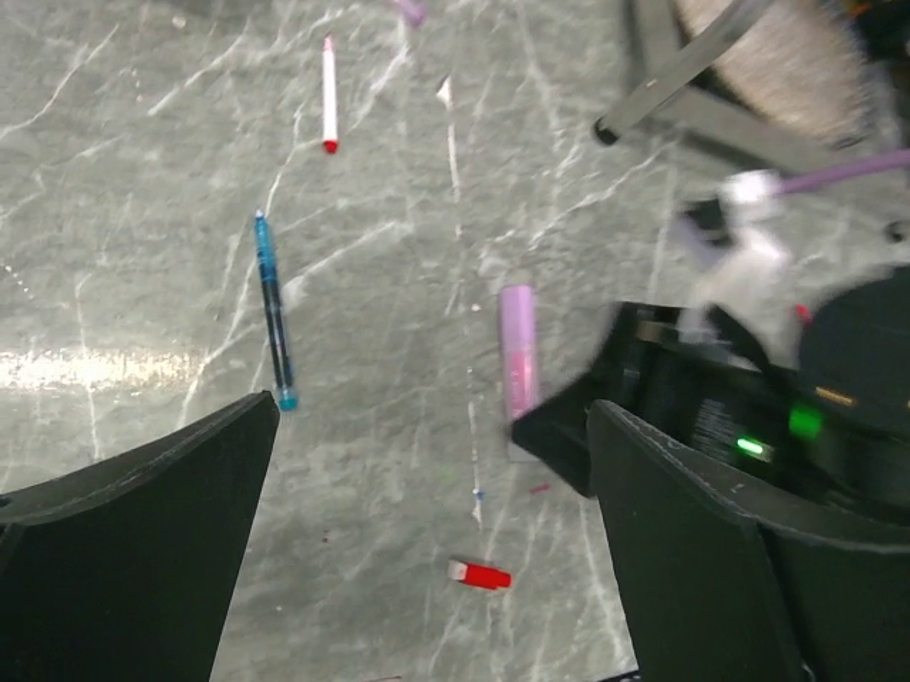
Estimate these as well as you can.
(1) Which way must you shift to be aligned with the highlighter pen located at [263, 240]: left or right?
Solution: Left!
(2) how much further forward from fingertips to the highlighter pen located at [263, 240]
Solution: Something like 17.4 cm.
